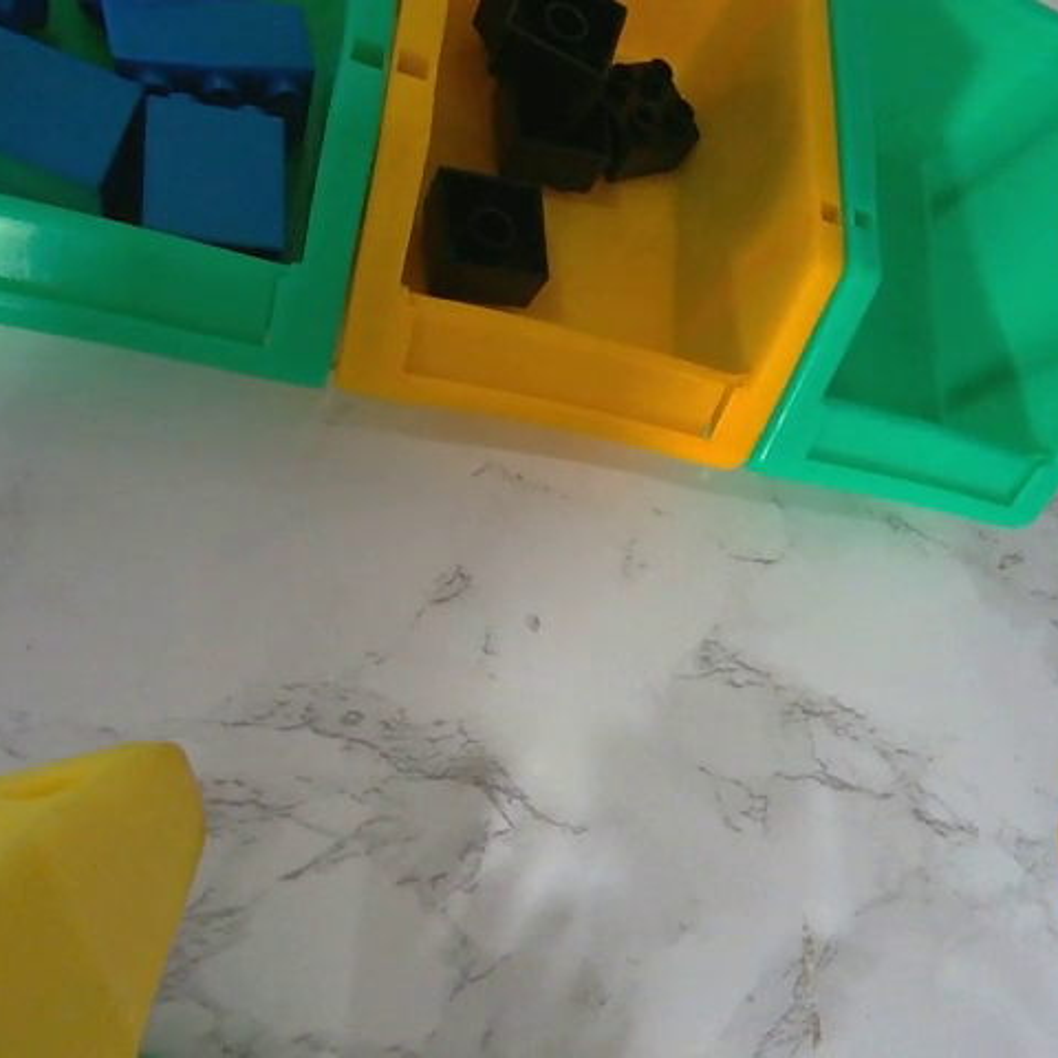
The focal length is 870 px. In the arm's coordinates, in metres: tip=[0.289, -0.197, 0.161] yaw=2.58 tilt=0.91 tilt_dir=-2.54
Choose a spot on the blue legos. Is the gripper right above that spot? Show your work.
Blue legos: at (210, 155)
Spot straight below the gripper: (374, 786)
Error right in the image ~ -0.061 m
Error up in the image ~ 0.148 m
Image right, in the arm's axes = (cos(yaw), sin(yaw)) = (cos(2.58), sin(2.58)) = (-0.846, 0.533)
Image up, in the arm's axes = (-sin(yaw), cos(yaw)) = (-0.533, -0.846)
Move = error right * image right + error up * image up = -0.061 * (-0.846, 0.533) + 0.148 * (-0.533, -0.846) = (-0.027, -0.158) m
Target = tip + move = (0.289, -0.197) + (-0.027, -0.158) = (0.262, -0.355) m
Distance to move = sqrt((-0.027)**2 + (-0.158)**2) = 0.160 m
Lined up (within 0.02 m)? 0.160 >= 0.02, so no
